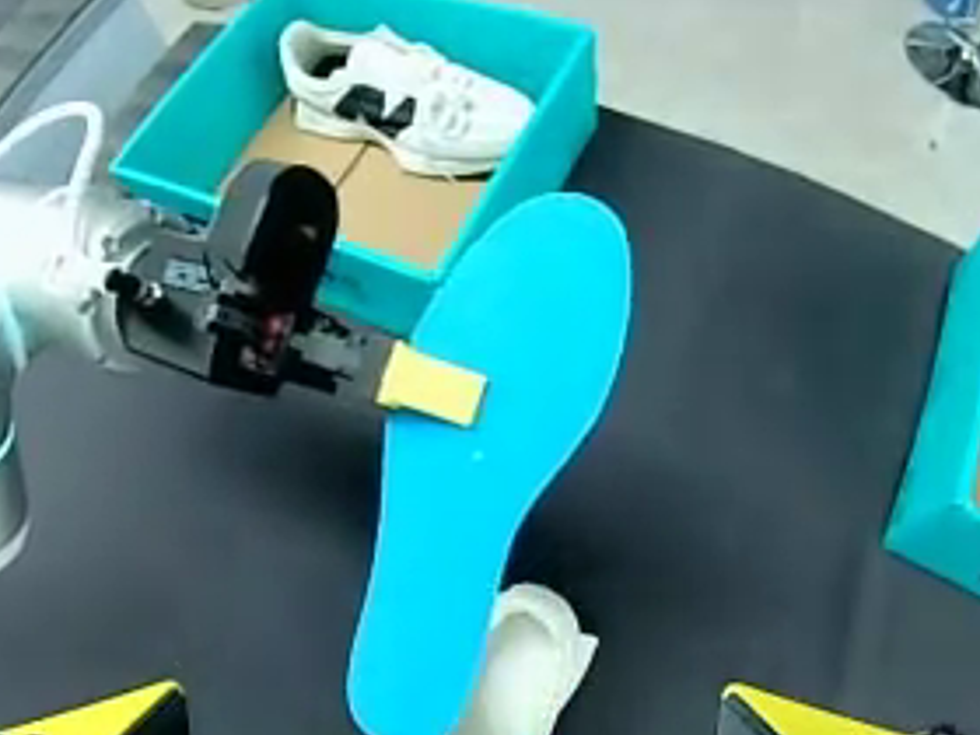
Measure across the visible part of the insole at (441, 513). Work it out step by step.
Actual size ~ 25.4 cm
Edges: (352, 712), (586, 196)
Size in pixels = sqrt((586 - 352)**2 + (712 - 196)**2) = 567 px
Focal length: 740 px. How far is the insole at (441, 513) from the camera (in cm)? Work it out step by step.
Depth = focal length * actual size / size in pixels = 740 * 25.4 / 567 = 33.1 cm
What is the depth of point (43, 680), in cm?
61.2
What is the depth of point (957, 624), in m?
0.498
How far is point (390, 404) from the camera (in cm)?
30.4
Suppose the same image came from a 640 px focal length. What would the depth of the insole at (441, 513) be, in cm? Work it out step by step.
Depth = focal length * actual size / size in pixels = 640 * 25.4 / 567 = 28.7 cm
